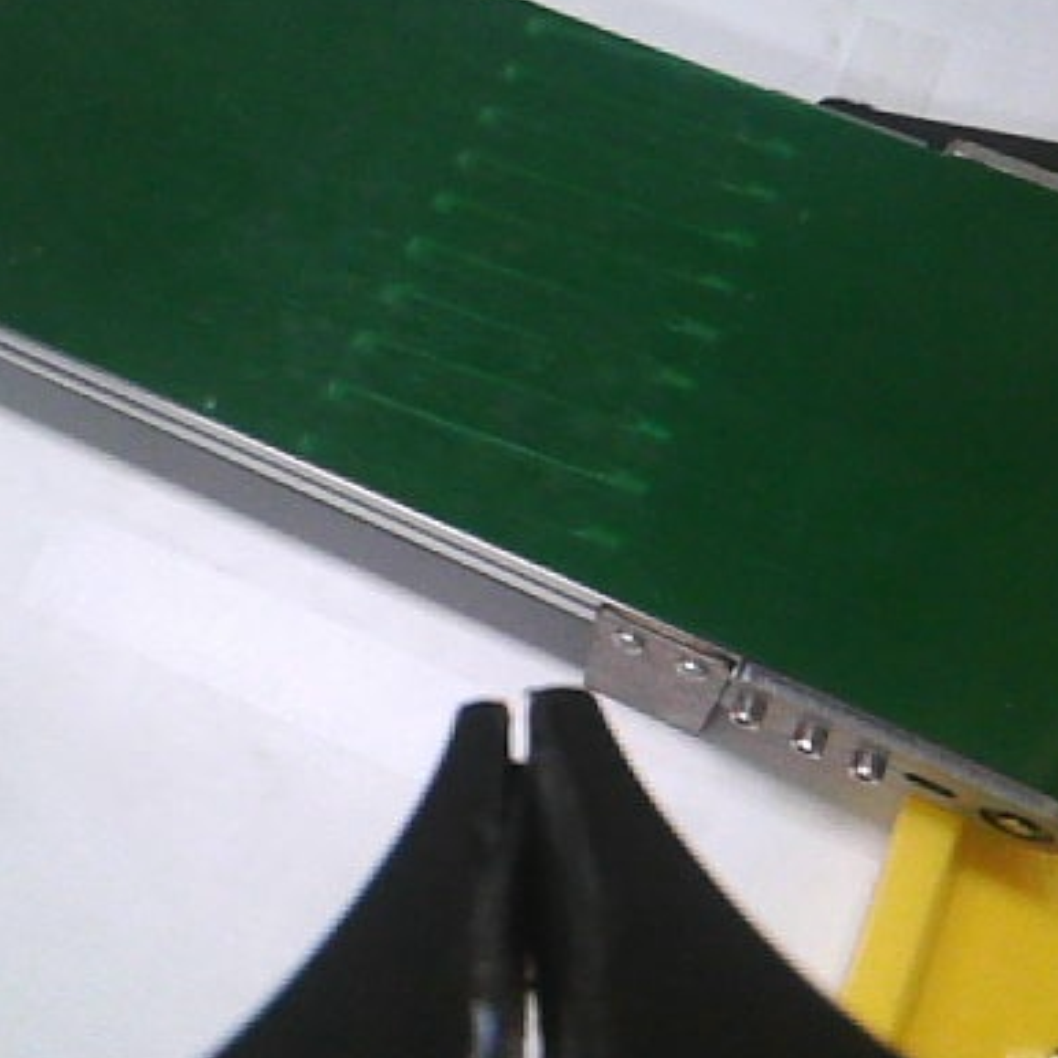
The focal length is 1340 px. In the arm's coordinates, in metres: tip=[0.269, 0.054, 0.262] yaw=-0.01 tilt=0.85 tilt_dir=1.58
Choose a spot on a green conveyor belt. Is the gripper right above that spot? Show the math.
Green conveyor belt: pixel (826, 390)
Where the gripper would land: (569, 1005)
Gap right in the picture ~ 0.069 m
Gap up in the picture ~ 0.134 m
Picture right, in the arm's axes = (cos(yaw), sin(yaw)) = (cos(-0.01), sin(-0.01)) = (1.000, -0.010)
Picture up, in the arm's axes = (-sin(yaw), cos(yaw)) = (0.010, 1.000)
Move = gap right * picture right + gap up * picture up = 0.069 * (1.000, -0.010) + 0.134 * (0.010, 1.000) = (0.070, 0.133) m
Target = tip + move = (0.269, 0.054) + (0.070, 0.133) = (0.339, 0.187) m
Distance to move = sqrt(0.070**2 + 0.133**2) = 0.150 m
Lined up (within 0.02 m)? 0.150 >= 0.02, so no
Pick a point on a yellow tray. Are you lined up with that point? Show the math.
Yellow tray: pixel (990, 966)
Where the gripper would land: (569, 1005)
Gap right in the picture ~ 0.105 m
Gap up in the picture ~ 0.012 m
Picture right, in the arm's axes = (cos(yaw), sin(yaw)) = (cos(-0.01), sin(-0.01)) = (1.000, -0.010)
Picture up, in the arm's axes = (-sin(yaw), cos(yaw)) = (0.010, 1.000)
Move = gap right * picture right + gap up * picture up = 0.105 * (1.000, -0.010) + 0.012 * (0.010, 1.000) = (0.105, 0.011) m
Target = tip + move = (0.269, 0.054) + (0.105, 0.011) = (0.374, 0.065) m
Distance to move = sqrt(0.105**2 + 0.011**2) = 0.106 m
Lined up (within 0.02 m)? 0.106 >= 0.02, so no
